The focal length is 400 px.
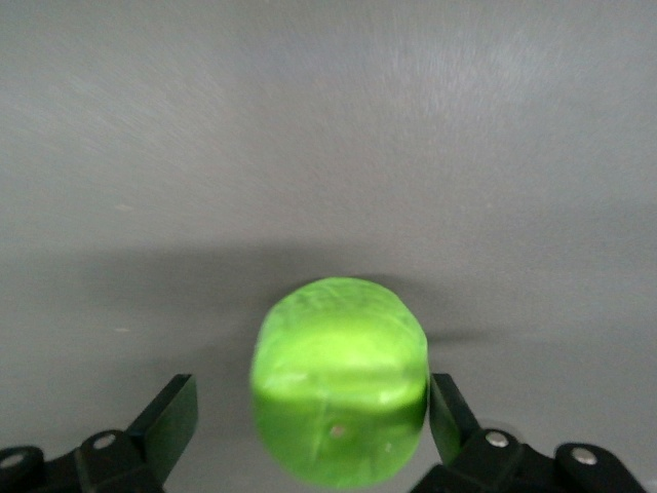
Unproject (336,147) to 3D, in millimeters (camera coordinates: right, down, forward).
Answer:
(2, -44, 175)

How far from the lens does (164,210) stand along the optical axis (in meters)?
0.182

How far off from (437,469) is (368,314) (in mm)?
58

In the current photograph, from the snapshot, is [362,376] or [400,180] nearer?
[362,376]

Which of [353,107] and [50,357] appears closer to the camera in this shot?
[353,107]

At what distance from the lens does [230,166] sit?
178 mm

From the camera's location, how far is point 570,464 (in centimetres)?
9.3

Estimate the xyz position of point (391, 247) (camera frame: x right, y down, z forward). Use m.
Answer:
(0.028, 0.000, 0.182)

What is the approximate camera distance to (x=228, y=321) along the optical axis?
0.191 metres

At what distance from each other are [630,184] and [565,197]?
1.13 inches

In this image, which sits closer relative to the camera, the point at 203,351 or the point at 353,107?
the point at 353,107

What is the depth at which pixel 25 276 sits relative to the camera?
0.190 metres

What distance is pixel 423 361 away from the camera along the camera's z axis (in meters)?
0.138

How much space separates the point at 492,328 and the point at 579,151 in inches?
3.45

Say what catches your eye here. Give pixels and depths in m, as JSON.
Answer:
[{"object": "apple", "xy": [341, 402], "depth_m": 0.123}]

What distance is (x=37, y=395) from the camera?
0.201 meters

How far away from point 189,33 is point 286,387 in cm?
15.0

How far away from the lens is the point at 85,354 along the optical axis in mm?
196
